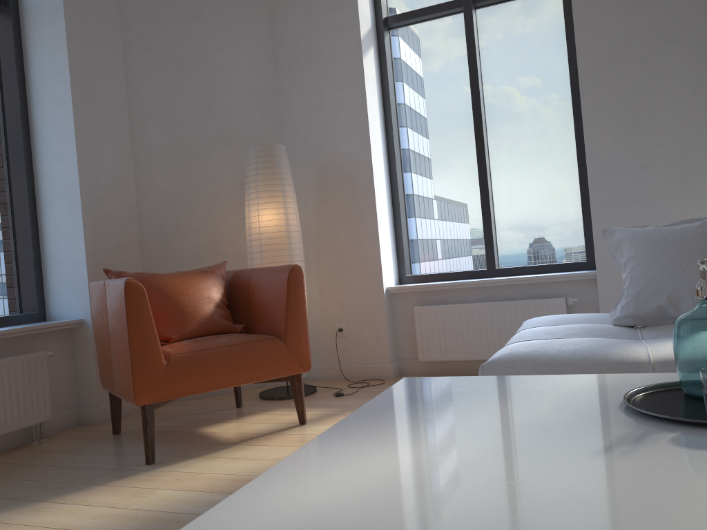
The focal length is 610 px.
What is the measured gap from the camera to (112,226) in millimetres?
3664

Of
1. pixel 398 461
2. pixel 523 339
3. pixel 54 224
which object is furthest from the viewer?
pixel 54 224

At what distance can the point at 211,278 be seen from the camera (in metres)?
3.22

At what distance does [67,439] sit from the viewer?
3168mm

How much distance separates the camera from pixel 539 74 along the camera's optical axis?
4.05 metres

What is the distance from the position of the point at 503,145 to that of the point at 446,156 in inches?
15.7

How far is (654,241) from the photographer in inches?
95.4

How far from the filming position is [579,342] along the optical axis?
6.70 ft

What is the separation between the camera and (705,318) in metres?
1.14

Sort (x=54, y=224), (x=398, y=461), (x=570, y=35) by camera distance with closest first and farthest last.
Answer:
(x=398, y=461) → (x=54, y=224) → (x=570, y=35)

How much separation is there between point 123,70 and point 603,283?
3.20m

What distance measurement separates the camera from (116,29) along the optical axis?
12.6 feet

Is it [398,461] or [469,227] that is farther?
[469,227]

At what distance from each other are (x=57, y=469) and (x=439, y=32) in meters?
3.55

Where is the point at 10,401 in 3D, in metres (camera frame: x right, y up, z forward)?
(-1.67, -0.67, 2.99)

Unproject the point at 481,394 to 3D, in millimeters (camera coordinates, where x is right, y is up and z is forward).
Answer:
(286, -289, 1367)

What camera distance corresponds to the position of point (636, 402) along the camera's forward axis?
117cm

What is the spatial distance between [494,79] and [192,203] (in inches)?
86.5

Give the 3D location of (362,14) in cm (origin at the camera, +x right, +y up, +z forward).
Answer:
(6, 167, 409)

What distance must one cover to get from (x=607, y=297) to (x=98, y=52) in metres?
3.33

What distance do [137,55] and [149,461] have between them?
2.59m

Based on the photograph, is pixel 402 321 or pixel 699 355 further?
pixel 402 321

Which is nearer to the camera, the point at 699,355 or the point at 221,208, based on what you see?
the point at 699,355
